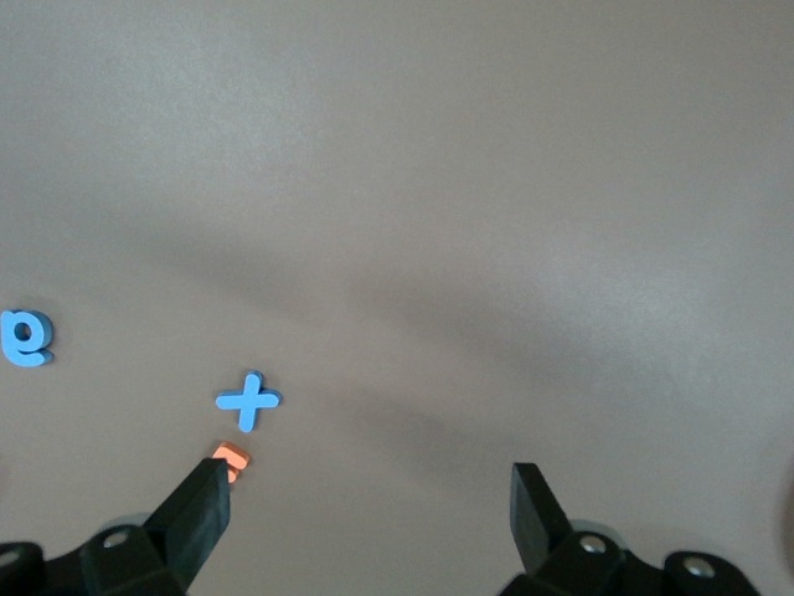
Prompt: Picture this frame reflected across its vertical center line. On which side of the small blue letter at (26, 329), right or left, does the blue cross-shaped letter at (254, 397) land?
Response: Left.

Prompt: Say the blue cross-shaped letter at (254, 397) is blown leftward. Does it drift toward the middle or the edge of the image?
Response: The edge.

Prompt: If the image gets a direction arrow showing which way the small blue letter at (26, 329) must move to reach the gripper, does it point left or right?
Response: Right.

